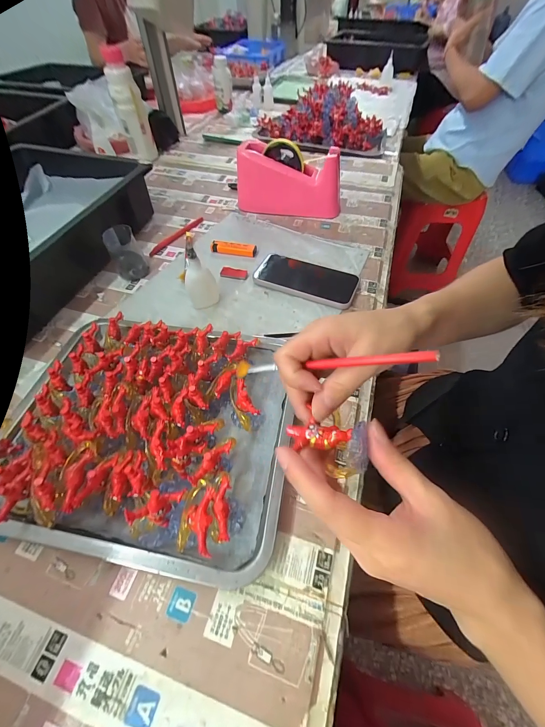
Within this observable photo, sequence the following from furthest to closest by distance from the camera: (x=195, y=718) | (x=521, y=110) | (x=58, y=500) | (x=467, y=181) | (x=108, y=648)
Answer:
(x=467, y=181)
(x=521, y=110)
(x=58, y=500)
(x=108, y=648)
(x=195, y=718)

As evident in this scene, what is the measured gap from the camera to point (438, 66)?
5.769ft

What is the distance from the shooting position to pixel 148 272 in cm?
50.3

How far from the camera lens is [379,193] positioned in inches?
24.94

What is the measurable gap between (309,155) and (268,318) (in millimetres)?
604

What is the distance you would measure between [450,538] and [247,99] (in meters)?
1.581

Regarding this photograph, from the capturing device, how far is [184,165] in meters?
0.758

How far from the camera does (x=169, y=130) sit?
825 mm

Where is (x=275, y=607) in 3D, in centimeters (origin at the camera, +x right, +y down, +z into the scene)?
(0.3, 20.1, 23.7)

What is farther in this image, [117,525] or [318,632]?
[117,525]

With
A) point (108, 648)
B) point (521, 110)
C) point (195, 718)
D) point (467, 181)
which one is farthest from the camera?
point (467, 181)

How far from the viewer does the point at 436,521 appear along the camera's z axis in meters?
0.151

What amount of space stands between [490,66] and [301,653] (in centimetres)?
135.6

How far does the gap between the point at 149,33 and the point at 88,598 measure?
1.150m

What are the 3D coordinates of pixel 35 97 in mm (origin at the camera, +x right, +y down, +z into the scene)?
(-677, -760, 821)

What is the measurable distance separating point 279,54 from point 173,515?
2256 millimetres

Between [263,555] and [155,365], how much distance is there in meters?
0.224

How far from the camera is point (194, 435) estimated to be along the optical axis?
28.6 centimetres

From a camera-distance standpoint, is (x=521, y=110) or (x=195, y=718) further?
(x=521, y=110)

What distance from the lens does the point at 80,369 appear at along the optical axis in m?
0.337

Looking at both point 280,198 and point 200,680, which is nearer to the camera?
point 200,680

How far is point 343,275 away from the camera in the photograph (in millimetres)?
470

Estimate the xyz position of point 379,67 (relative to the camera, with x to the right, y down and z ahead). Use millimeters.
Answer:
(483, -1335, 1298)
